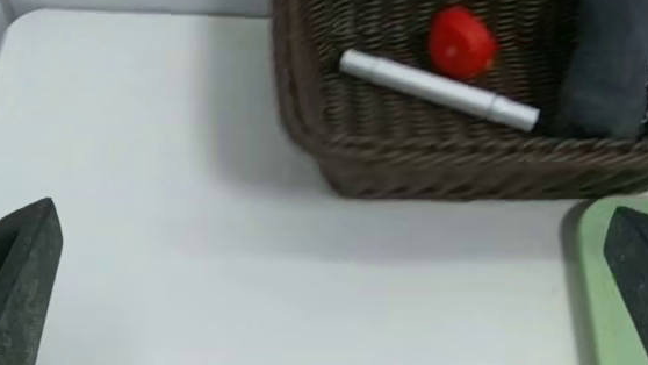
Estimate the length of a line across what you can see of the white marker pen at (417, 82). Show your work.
Physical span ≈ 14.5 cm
Endpoints: (342, 58), (535, 121)
Span in pixels = √((535 - 342)² + (121 - 58)²) = 203 px
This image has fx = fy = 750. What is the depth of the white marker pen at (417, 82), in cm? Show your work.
Depth = focal length × physical span / span in pixels = 750 × 14.5 / 203 = 53.6 cm
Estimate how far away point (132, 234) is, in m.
0.504
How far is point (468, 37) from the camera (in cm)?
53.2
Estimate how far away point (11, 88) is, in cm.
57.0
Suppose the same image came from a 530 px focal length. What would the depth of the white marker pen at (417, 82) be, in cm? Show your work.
Depth = focal length × physical span / span in pixels = 530 × 14.5 / 203 = 37.9 cm
